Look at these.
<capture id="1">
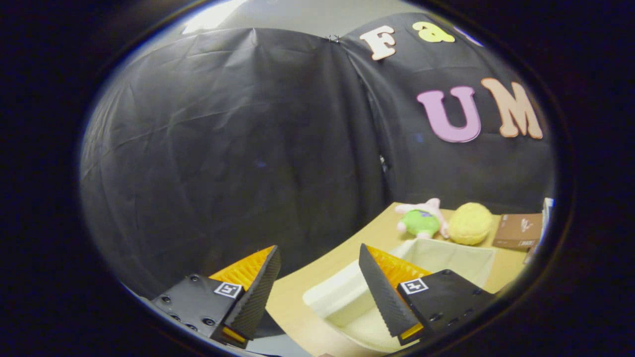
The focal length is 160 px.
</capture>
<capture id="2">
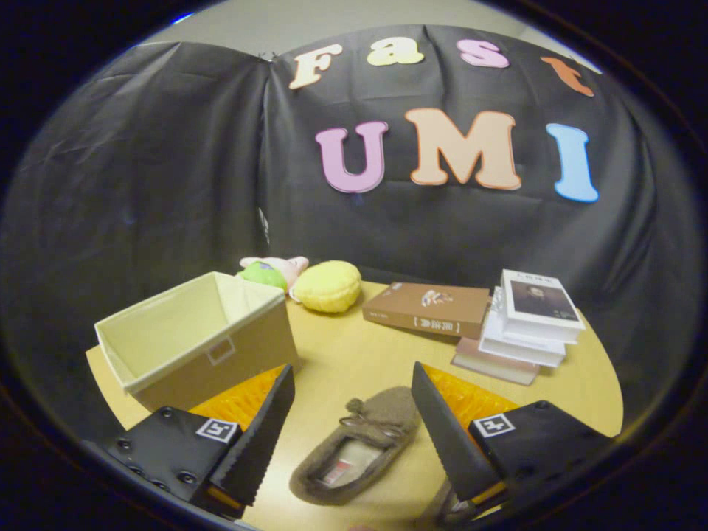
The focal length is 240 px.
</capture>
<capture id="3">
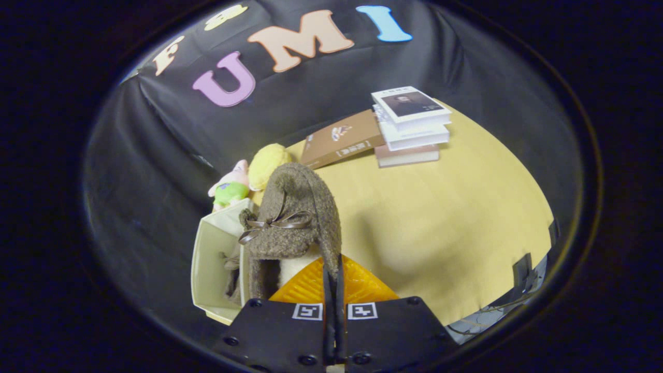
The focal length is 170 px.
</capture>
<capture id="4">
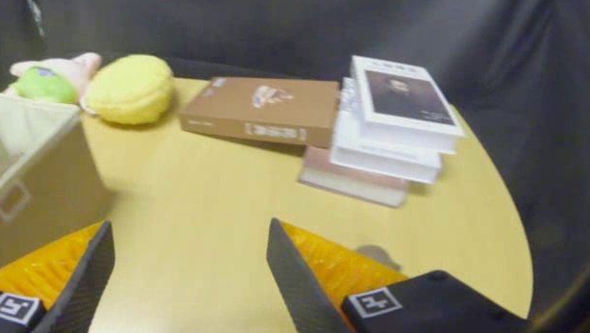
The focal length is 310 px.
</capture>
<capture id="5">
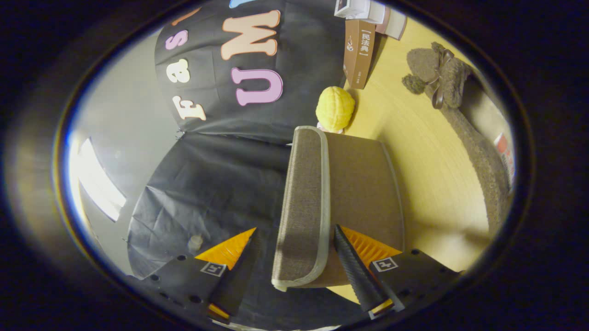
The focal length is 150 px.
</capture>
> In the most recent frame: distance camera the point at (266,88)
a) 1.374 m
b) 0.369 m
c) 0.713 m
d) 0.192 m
c)
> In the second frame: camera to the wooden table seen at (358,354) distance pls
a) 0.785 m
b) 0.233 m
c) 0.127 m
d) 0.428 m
d)
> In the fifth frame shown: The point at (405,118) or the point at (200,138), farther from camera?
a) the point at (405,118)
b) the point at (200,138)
b)
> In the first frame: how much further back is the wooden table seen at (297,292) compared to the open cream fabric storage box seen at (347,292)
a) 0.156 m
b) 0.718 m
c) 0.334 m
a)
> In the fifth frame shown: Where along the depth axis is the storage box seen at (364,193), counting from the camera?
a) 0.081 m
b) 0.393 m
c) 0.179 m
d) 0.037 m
c)
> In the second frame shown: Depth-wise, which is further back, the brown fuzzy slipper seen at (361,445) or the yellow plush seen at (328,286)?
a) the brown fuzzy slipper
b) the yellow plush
b)
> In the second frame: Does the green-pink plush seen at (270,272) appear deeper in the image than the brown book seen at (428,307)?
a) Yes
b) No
a)
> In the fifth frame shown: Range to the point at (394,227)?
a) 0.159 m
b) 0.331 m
a)
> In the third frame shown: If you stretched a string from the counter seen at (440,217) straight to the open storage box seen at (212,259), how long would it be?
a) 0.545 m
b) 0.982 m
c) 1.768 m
a)
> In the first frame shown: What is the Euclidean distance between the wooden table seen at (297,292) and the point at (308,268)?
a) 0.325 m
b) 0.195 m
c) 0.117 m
c)
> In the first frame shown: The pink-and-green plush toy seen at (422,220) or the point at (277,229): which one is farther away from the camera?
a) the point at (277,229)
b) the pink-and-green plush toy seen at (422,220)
a)
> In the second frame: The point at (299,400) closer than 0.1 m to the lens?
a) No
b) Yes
a)
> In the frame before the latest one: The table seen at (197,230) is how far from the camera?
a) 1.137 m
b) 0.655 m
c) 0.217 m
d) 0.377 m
d)
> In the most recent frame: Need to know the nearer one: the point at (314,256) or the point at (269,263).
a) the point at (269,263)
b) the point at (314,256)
b)
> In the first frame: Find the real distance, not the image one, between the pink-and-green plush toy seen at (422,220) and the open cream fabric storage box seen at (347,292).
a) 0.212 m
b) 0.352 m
b)
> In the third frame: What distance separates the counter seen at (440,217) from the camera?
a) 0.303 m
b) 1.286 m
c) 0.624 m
a)
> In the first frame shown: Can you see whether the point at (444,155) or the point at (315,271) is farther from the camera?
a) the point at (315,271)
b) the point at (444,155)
b)
